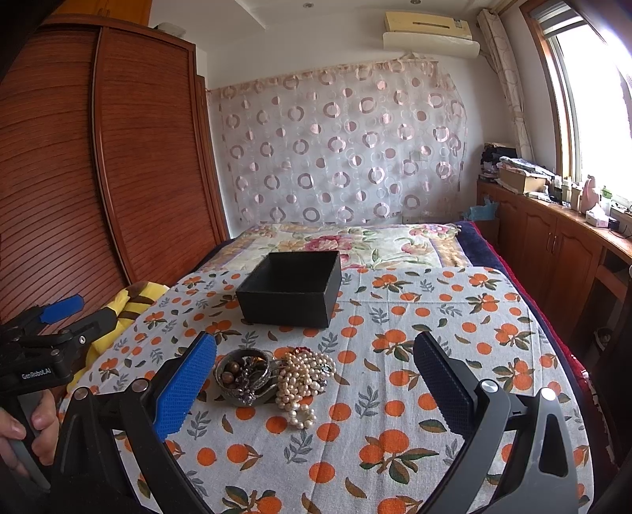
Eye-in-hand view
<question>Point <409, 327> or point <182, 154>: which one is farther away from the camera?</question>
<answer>Point <182, 154>.</answer>
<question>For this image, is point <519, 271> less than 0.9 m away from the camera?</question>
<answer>No.</answer>
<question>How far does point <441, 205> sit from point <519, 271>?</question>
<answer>About 0.95 m.</answer>
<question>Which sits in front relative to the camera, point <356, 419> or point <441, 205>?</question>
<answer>Point <356, 419>.</answer>
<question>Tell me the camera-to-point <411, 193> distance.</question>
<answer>About 1.98 m.</answer>
